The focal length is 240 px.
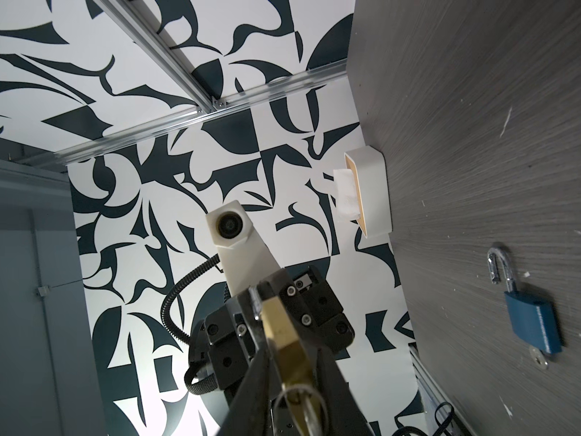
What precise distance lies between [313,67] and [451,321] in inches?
25.87

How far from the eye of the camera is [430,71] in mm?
270

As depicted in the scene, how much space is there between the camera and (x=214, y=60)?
23.18 inches

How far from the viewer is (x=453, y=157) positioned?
26.4 centimetres

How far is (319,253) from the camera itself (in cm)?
69.3

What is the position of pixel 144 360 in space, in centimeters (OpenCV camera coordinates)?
(-43.6, 40.0, 73.1)

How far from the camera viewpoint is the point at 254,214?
723mm

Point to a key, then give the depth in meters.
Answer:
[309,413], 0.068 meters

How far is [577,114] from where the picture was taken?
137mm

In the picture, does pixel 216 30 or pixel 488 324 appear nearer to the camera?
pixel 488 324

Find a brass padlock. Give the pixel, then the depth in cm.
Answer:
[285, 331], 8.3 cm

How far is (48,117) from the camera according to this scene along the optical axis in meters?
0.629

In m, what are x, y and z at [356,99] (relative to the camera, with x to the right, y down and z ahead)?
(0.163, -0.275, 0.607)

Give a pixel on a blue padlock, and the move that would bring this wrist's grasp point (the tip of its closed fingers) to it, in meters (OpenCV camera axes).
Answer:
(532, 321), offset (0.188, 0.023, 0.092)

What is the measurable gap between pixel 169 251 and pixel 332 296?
68.2 centimetres

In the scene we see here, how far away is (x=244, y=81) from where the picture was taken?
0.684 metres

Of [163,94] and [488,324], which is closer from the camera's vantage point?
[488,324]

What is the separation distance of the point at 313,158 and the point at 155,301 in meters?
0.617

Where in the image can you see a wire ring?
[281,396]

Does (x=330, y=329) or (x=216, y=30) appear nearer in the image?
(x=330, y=329)

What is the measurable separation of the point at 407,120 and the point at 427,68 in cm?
8.1
